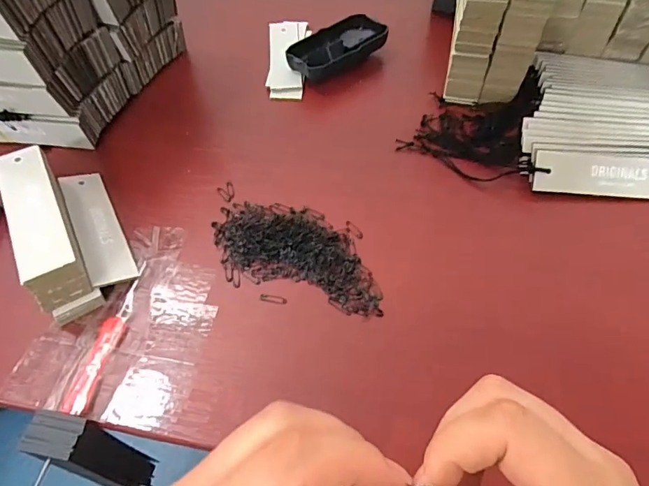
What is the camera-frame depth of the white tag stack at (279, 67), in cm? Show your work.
Edge pixels: (290, 21), (285, 99)
Physical size across the view ≈ 8.5 cm
Size in the image = √((290 - 285)² + (99 - 21)²) = 78 px
Focal length ≈ 460 px
Distance from the camera = focal length · physical size / size in the image = 460 · 8.5 / 78 = 50.1 cm
